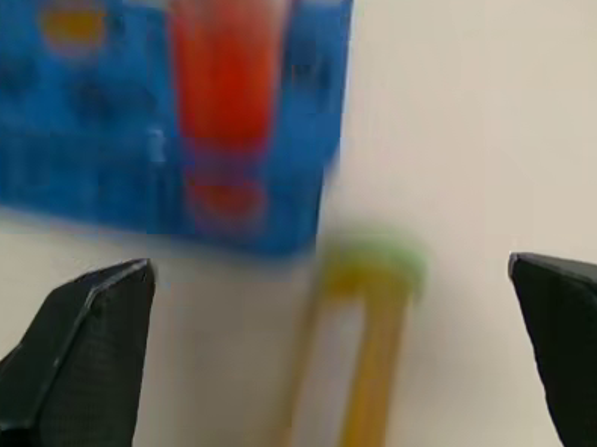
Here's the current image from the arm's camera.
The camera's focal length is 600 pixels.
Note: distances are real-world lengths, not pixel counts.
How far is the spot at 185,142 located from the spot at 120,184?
29 mm
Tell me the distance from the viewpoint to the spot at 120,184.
182 mm
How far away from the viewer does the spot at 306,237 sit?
197 mm
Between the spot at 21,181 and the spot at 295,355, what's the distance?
101 mm
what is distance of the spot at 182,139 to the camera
168 mm
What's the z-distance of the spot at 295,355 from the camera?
182 mm
